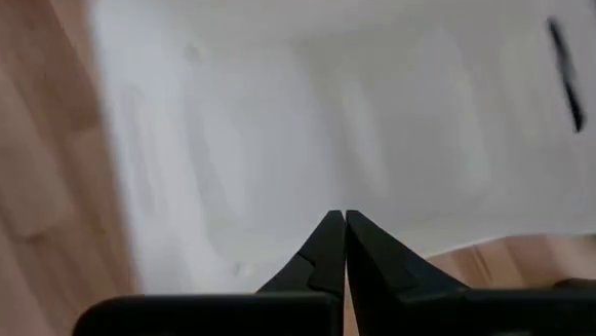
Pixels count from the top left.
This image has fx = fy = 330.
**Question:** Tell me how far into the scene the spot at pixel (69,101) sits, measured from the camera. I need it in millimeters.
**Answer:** Roughly 235mm.

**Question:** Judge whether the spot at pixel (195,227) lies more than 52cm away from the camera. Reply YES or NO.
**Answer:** NO

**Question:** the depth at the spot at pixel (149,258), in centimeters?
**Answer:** Looks like 23.2cm.

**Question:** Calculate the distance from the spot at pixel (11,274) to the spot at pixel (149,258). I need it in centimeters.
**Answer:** Estimated: 8.4cm.

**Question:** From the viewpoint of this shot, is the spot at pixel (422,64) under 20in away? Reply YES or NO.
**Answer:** YES

